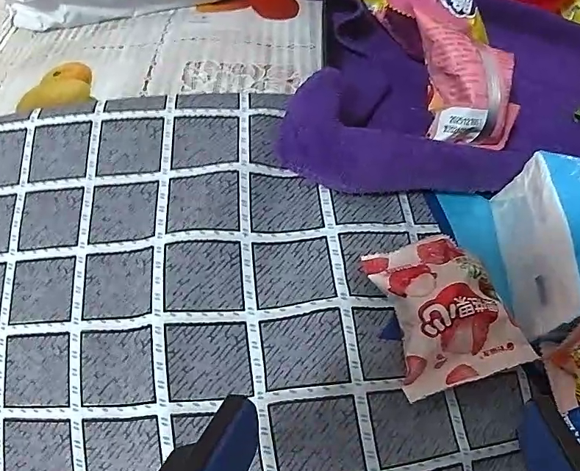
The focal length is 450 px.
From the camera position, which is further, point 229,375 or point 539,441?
point 229,375

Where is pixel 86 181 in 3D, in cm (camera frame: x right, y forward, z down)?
(-11.0, 22.5, -3.0)

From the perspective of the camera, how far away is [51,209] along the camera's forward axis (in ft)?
0.71

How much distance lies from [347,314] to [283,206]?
0.07 meters

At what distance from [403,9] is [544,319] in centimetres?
19.1

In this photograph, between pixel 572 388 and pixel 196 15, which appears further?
pixel 196 15

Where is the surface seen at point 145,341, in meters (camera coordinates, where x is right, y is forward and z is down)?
(-0.065, 0.188, 0.044)

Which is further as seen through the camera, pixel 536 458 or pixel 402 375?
pixel 402 375

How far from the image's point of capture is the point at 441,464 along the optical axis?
0.17 metres

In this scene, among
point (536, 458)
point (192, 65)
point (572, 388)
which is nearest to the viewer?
point (536, 458)

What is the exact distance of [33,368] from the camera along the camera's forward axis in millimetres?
177

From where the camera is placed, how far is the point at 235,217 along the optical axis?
22.0 cm

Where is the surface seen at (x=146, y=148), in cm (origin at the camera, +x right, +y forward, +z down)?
(-7.9, 23.6, -4.8)

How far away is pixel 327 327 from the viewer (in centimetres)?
19.8

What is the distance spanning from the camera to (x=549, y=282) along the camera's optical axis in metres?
0.18

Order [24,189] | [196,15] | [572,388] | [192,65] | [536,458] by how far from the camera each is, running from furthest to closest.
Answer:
[196,15]
[192,65]
[24,189]
[572,388]
[536,458]

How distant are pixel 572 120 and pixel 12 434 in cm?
40.5

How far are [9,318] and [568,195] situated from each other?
271 mm

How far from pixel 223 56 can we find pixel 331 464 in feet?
0.84

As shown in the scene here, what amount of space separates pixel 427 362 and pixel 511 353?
0.142 ft

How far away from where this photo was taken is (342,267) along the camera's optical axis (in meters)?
0.21

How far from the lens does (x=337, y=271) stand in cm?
21.2

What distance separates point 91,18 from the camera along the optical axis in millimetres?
309
